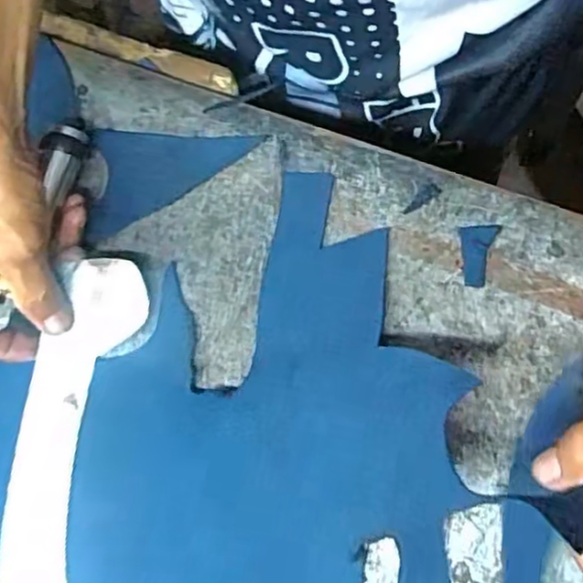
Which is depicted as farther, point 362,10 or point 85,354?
point 85,354

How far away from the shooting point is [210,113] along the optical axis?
44.2 centimetres

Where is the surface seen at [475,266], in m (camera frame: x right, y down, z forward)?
(0.114, -0.016, 0.408)

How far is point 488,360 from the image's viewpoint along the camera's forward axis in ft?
1.317

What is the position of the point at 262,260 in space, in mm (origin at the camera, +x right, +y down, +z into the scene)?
(-17, -22, 431)

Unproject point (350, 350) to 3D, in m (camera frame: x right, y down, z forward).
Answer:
(0.035, 0.031, 0.400)

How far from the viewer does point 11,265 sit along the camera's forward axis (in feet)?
1.262

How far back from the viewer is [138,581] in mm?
412

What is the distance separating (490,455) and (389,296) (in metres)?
0.105

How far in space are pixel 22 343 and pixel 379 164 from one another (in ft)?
0.785

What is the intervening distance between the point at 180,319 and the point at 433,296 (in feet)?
0.510

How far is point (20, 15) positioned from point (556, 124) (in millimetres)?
1135

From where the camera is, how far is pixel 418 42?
1.151 ft

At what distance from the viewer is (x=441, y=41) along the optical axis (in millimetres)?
348

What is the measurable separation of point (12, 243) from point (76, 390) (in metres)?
0.102

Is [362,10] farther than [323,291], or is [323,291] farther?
[323,291]

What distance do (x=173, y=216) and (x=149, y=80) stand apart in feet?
0.317

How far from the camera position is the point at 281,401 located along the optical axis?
0.402 metres

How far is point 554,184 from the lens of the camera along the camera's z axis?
1.288 meters

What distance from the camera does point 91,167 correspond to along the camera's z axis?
448 millimetres
